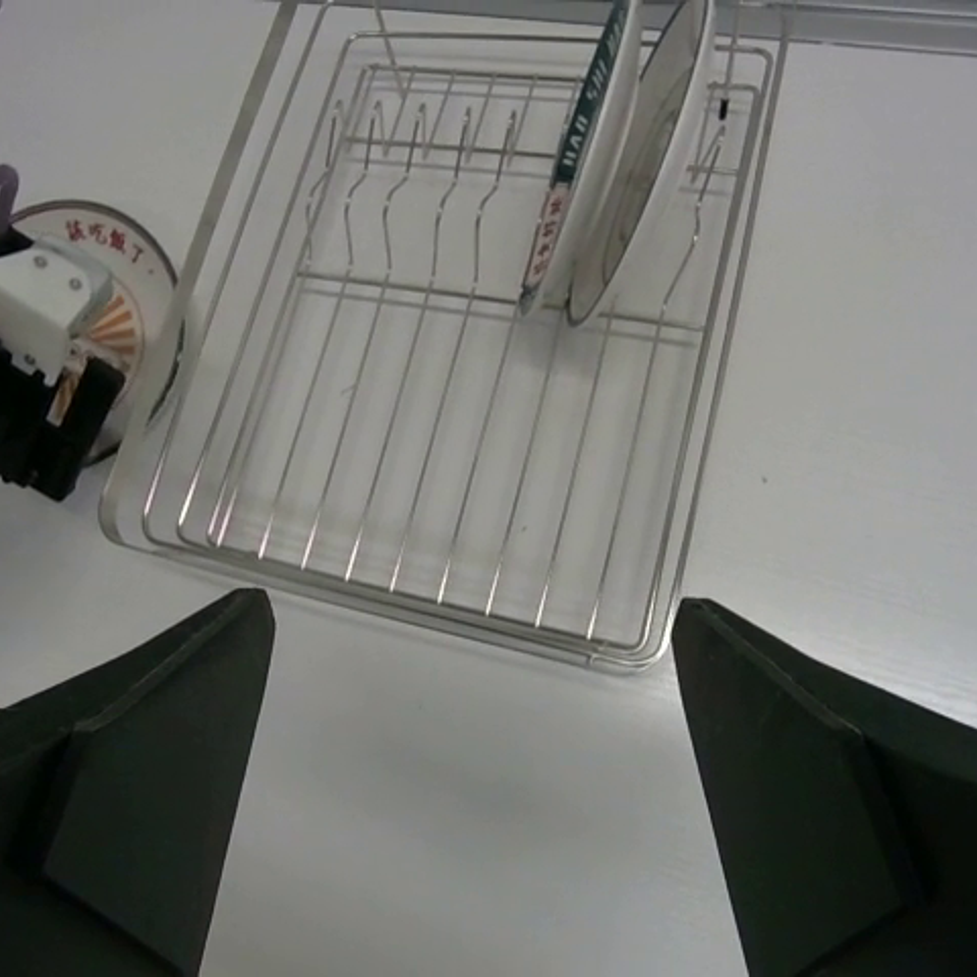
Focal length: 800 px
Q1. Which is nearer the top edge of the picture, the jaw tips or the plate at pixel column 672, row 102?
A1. The plate at pixel column 672, row 102.

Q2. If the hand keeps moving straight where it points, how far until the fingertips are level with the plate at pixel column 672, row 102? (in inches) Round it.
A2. 11in.

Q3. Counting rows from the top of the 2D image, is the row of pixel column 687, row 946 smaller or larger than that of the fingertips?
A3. Larger.

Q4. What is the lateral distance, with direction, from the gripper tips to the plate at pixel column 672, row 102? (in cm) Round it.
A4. 9cm right.

